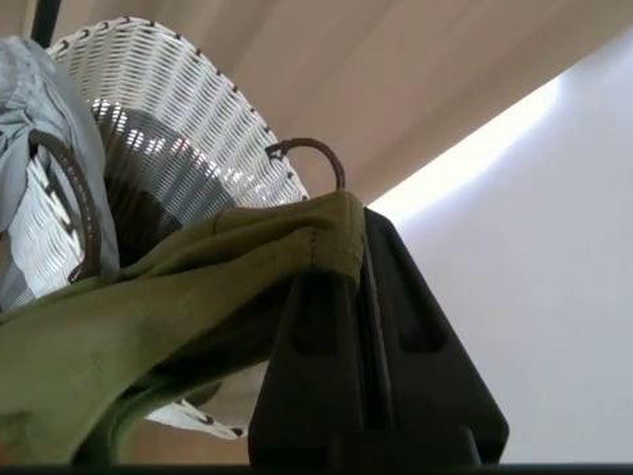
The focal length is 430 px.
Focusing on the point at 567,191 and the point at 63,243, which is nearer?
the point at 63,243

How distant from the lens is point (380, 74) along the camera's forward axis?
2.768 ft

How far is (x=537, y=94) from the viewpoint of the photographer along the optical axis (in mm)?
805

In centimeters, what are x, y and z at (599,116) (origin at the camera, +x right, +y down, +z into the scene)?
(48.3, -20.6, 72.8)

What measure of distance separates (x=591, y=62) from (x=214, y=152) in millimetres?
660

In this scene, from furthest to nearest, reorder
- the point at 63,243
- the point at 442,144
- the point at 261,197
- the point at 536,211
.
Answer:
the point at 442,144, the point at 536,211, the point at 261,197, the point at 63,243

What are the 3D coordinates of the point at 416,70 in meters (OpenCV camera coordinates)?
(0.193, -0.322, 0.832)

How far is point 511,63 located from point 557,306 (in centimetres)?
43.9

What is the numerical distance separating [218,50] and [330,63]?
0.696 feet

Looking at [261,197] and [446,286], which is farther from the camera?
[446,286]

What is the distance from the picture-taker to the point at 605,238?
2.221 ft

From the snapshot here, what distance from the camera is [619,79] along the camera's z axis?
0.718 m

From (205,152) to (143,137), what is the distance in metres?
0.104

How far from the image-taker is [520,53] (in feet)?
2.509

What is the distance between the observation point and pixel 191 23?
0.761m

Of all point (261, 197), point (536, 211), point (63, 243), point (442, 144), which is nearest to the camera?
point (63, 243)

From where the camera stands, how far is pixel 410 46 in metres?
0.791

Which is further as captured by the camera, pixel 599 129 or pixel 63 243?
pixel 599 129

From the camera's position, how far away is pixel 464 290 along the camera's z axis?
812mm

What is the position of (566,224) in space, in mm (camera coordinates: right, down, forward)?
(420, -21, 717)

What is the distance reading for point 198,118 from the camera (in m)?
0.621

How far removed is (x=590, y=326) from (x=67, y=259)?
70.8 cm

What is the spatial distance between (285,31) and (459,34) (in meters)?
0.312
